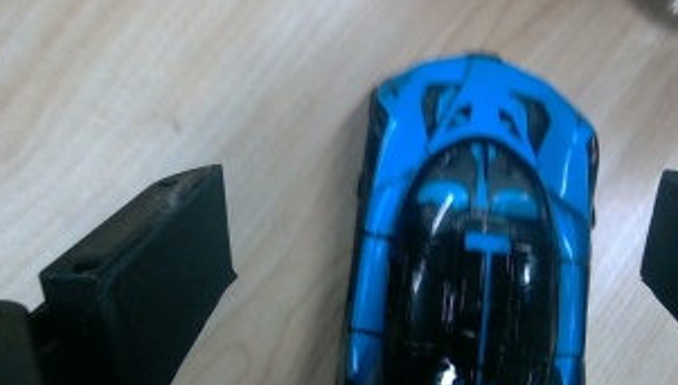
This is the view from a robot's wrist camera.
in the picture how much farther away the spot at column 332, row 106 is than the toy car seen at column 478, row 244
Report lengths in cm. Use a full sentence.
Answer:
In this image, the spot at column 332, row 106 is behind the toy car seen at column 478, row 244 by roughly 4.0 cm.
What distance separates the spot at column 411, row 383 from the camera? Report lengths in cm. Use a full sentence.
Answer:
The depth of the spot at column 411, row 383 is 11.9 cm.
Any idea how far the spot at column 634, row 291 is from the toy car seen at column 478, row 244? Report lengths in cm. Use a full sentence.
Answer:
The segment joining the spot at column 634, row 291 and the toy car seen at column 478, row 244 has a length of 6.6 cm.
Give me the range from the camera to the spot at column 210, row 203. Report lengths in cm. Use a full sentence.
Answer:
Along the camera's viewing axis, the spot at column 210, row 203 is 9.6 cm out.
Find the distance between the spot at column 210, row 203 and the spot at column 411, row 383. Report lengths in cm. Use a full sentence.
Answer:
The spot at column 411, row 383 lies at a distance from the spot at column 210, row 203 of about 6.5 cm.
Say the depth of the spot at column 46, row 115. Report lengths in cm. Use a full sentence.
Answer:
Seen from the camera, the spot at column 46, row 115 lies at a depth of 16.6 cm.
